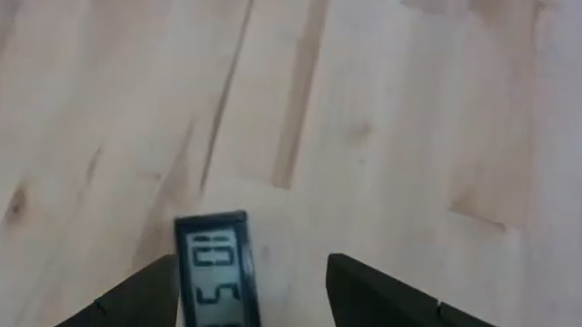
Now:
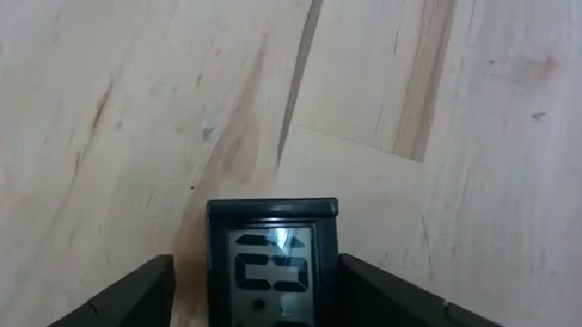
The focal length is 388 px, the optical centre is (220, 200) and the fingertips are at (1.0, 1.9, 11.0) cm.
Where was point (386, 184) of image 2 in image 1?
[268, 203]
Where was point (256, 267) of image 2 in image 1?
[204, 253]
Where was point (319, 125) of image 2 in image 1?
[226, 168]
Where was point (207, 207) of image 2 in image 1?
[172, 220]
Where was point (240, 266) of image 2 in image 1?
[195, 254]
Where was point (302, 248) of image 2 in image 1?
[229, 241]
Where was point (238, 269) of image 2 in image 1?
[194, 255]
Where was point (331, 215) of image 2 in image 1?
[243, 221]
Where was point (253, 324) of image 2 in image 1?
[205, 286]
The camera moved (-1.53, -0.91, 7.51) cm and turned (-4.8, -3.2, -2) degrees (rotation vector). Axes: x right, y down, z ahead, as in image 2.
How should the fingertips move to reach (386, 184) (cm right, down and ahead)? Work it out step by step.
In image 1: (268, 203)
Lens distortion: small
Corrected for the turn = (268, 203) rotated by (4.8, 3.2, 2) degrees = (291, 172)
Disparity in x = 291 - 386 = -95 px
Pixels from centre = 291 - 220 = 71 px
Depth = (focal length * move right - pixels from centre * move ahead) / disparity = (388 * (-1.53) - 71 * 7.51) / (-95) = (-593.64 - 533.21) / (-95) = -1126.85 / (-95) = 11.9 cm
Right of the camera = (x - centre x) * depth / focal length = (386 - 220) * 11.9 / 388 = 5.1 cm
Down from the camera = (y - centre y) * depth / focal length = (184 - 200) * 11.9 / 388 = -0.5 cm
Offset = (right, down, depth) - fingertips = (5.1, -0.5, 11.9) - (1.0, 1.9, 11.0) = (4.1, -2.4, 0.9) cm
Would the fingertips close on that exact spot? no
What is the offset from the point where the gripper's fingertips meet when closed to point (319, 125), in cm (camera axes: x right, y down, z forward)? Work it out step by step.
In image 1: (226, 168)
Lens distortion: small
Corrected for the turn = (226, 168) rotated by (4.8, 3.2, 2) degrees = (250, 135)
Disparity in x = 250 - 319 = -69 px
Pixels from centre = 250 - 220 = 30 px
Depth = (focal length * move right - pixels from centre * move ahead) / disparity = (388 * (-1.53) - 30 * 7.51) / (-69) = (-593.64 - 225.3) / (-69) = -818.94 / (-69) = 11.9 cm
Right of the camera = (x - centre x) * depth / focal length = (319 - 220) * 11.9 / 388 = 3.0 cm
Down from the camera = (y - centre y) * depth / focal length = (125 - 200) * 11.9 / 388 = -2.3 cm
Offset = (right, down, depth) - fingertips = (3.0, -2.3, 11.9) - (1.0, 1.9, 11.0) = (2.0, -4.2, 0.9) cm
Would the fingertips close on that exact spot? no
